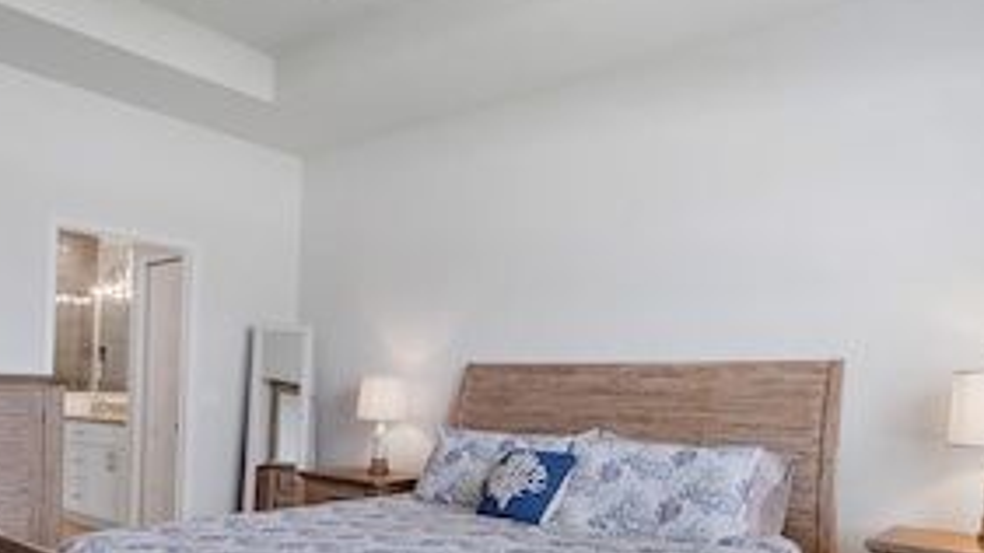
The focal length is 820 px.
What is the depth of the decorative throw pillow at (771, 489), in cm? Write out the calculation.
Endpoints: (778, 453), (767, 536)
Physical span ~ 32.6 cm
Span in pixels = sqrt((778 - 767)**2 + (536 - 453)**2) = 84 px
Distance = focal length * physical span / span in pixels = 820 * 32.6 / 84 = 318.2 cm
